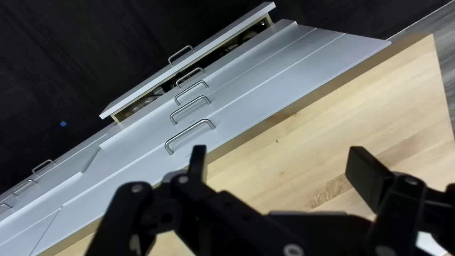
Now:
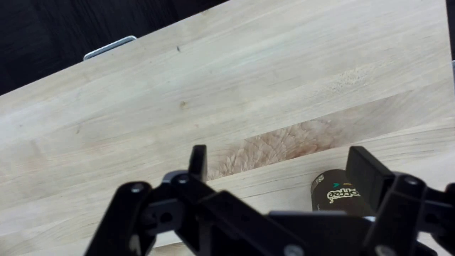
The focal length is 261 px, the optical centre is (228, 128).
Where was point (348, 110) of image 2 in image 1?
[390, 148]
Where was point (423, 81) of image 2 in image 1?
[432, 121]
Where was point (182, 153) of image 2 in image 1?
[283, 203]
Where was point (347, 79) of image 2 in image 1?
[388, 131]
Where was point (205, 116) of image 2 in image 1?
[297, 176]
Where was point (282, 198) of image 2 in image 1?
[352, 210]
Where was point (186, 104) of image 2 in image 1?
[284, 173]
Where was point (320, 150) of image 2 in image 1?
hidden
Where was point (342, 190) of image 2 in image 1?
hidden
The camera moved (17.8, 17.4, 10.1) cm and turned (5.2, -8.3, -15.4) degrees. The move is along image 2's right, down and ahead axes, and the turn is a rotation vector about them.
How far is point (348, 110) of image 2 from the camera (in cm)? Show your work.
Same point in image 1: (390, 148)
Lens distortion: small
Without the rotation = (390, 148) rotated by (-5.2, 8.3, 15.4) degrees = (435, 229)
Parallax in y = 229 - 110 = 119 px
Pixels from centre = 229 - 128 = 101 px
Depth = (focal length * move down - pixels from centre * move ahead) / parallax = (261 * 17.4 - 101 * 10.1) / 119 = (4541.4 - 1020.1) / 119 = 3521.3 / 119 = 29.6 cm
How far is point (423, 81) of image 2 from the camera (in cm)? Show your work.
Same point in image 1: (432, 121)
Lens distortion: small
Without the rotation = (432, 121) rotated by (-5.2, 8.3, 15.4) degrees = (494, 214)
Parallax in y = 214 - 81 = 133 px
Pixels from centre = 214 - 128 = 86 px
Depth = (focal length * move down - pixels from centre * move ahead) / parallax = (261 * 17.4 - 86 * 10.1) / 133 = (4541.4 - 868.6) / 133 = 3672.8 / 133 = 27.6 cm
